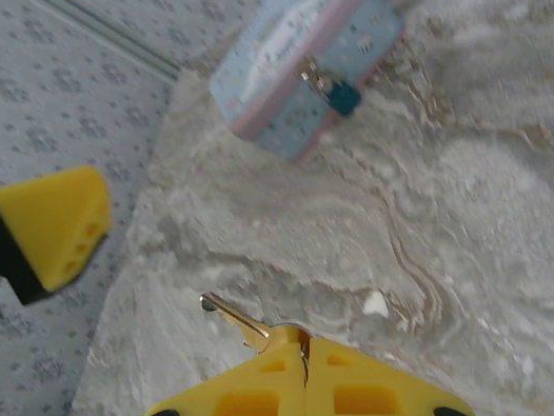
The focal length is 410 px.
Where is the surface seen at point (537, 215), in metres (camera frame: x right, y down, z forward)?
(0.152, 0.004, 0.229)

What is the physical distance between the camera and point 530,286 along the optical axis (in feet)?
0.720

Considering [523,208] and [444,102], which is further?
[444,102]

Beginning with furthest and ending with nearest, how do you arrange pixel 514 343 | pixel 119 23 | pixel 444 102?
pixel 119 23 > pixel 444 102 > pixel 514 343

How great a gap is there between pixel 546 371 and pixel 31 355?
708 mm

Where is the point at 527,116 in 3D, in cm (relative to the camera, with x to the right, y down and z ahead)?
(16.1, -5.9, 25.3)

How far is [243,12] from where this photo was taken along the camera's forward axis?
668 millimetres

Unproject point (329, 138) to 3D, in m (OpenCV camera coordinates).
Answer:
(0.051, -0.067, 0.395)

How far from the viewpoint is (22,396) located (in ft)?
2.122

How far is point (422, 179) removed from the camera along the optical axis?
29.8cm

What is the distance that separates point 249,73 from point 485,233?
26.2 cm

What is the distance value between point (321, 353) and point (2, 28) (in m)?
0.809

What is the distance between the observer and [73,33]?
2.451ft

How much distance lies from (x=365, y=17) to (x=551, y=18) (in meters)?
0.139

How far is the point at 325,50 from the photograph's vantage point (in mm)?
348

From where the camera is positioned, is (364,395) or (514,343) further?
(514,343)

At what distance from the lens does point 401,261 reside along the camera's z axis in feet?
0.945

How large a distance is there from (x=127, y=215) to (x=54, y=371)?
11.11 inches

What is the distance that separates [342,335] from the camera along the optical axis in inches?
11.98

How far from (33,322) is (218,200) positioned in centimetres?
39.2

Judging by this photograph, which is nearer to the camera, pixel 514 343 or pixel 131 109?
pixel 514 343

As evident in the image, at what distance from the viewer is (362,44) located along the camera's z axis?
358 millimetres

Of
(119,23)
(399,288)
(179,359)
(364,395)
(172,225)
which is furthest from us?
(119,23)
